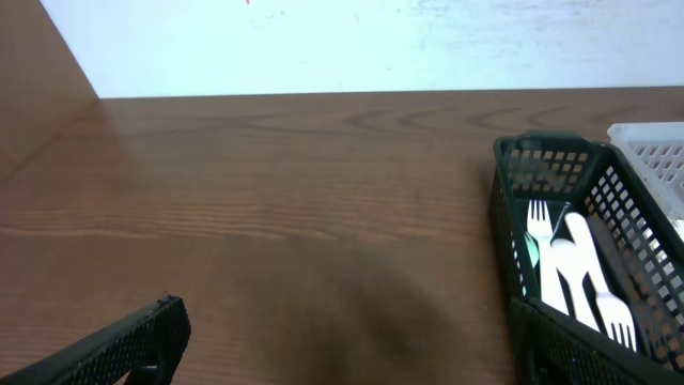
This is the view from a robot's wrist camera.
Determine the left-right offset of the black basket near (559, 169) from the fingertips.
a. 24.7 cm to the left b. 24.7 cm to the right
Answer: b
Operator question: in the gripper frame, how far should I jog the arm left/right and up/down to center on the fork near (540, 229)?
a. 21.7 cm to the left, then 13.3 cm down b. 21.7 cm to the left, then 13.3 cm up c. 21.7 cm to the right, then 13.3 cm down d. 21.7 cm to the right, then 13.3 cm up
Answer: c
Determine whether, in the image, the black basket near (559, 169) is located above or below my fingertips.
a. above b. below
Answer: a
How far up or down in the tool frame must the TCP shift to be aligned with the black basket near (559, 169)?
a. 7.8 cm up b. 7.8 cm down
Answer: b
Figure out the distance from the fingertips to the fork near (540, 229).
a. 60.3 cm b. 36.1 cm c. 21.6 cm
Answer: b
